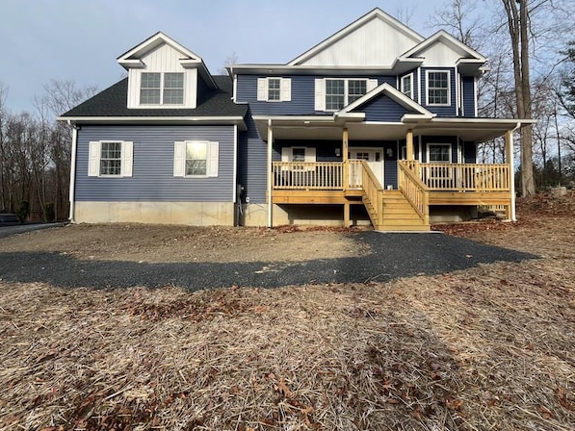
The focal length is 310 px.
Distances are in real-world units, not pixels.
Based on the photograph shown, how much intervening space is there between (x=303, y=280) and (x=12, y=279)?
16.2ft

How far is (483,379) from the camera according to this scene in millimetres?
2333

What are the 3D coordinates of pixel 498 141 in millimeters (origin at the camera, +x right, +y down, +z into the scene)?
(17147, -5993, 24286)

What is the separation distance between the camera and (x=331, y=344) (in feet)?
9.22

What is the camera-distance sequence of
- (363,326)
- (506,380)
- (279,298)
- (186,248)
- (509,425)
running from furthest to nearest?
(186,248), (279,298), (363,326), (506,380), (509,425)

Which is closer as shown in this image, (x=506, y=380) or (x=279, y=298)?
(x=506, y=380)

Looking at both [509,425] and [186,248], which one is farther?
[186,248]

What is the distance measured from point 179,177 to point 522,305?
1174 centimetres

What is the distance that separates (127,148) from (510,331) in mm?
13545

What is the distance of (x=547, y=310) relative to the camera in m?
3.36

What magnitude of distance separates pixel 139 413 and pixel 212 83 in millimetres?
14963

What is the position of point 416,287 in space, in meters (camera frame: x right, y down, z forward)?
(1.77, 0.98, 4.14)

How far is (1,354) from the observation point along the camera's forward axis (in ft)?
9.75

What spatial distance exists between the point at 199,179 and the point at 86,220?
4833mm

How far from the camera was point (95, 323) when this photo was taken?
3465 mm

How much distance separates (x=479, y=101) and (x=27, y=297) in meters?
26.9

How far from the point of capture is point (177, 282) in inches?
187

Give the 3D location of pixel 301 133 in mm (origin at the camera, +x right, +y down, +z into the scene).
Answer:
(593, -3318, 12245)

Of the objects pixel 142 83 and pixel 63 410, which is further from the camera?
pixel 142 83

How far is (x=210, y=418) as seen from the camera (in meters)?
2.11

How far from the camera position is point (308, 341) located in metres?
2.88

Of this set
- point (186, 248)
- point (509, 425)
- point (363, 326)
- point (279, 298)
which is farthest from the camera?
point (186, 248)

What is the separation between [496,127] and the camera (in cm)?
1109
